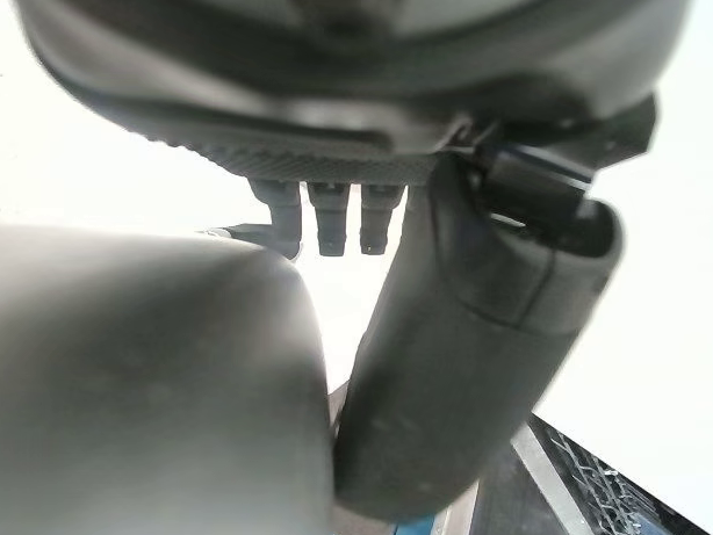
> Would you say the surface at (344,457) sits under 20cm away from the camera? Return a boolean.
true
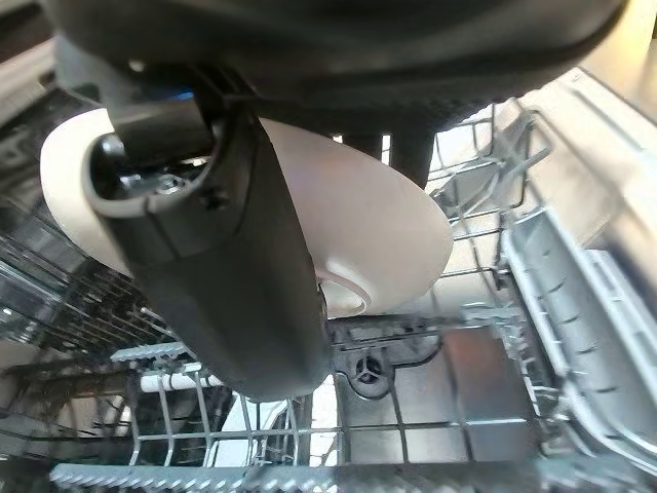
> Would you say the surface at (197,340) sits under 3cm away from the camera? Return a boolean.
false
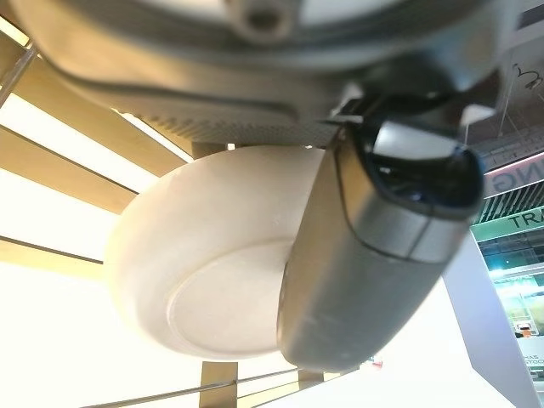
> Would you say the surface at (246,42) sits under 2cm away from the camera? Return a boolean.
false
